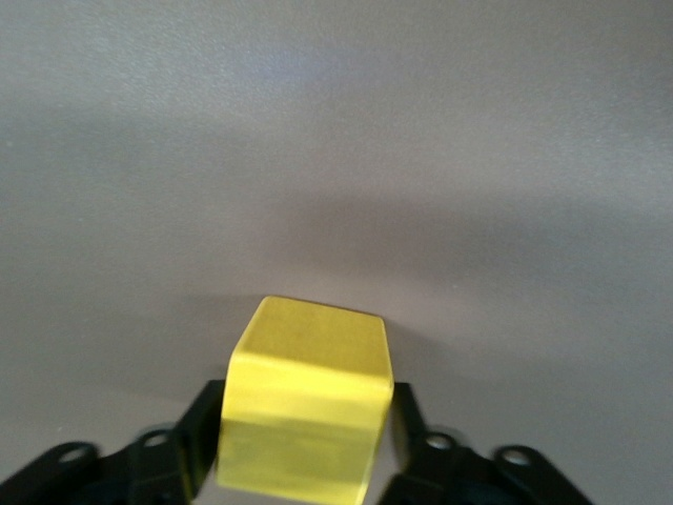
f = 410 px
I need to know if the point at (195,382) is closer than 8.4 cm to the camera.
Nope
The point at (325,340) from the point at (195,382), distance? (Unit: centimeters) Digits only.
7.7
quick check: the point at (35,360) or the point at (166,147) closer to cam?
point at (166,147)
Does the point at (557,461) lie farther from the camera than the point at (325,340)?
Yep
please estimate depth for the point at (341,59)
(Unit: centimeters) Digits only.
14.2
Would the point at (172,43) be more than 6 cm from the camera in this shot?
Yep
